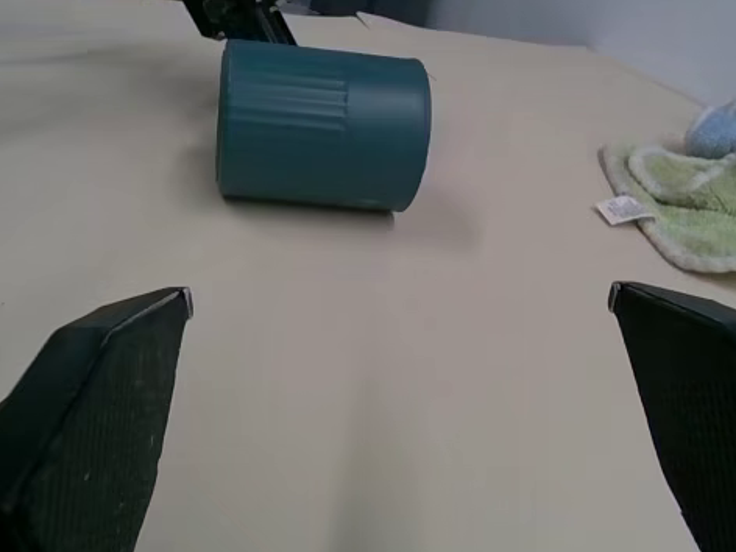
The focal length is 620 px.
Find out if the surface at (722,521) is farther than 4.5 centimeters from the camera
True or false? true
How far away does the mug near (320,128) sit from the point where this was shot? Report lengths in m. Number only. 0.279
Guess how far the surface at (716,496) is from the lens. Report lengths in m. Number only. 0.073
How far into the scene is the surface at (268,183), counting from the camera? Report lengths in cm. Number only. 29.3
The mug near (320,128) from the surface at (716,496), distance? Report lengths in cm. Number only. 23.5
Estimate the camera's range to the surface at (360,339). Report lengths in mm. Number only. 247
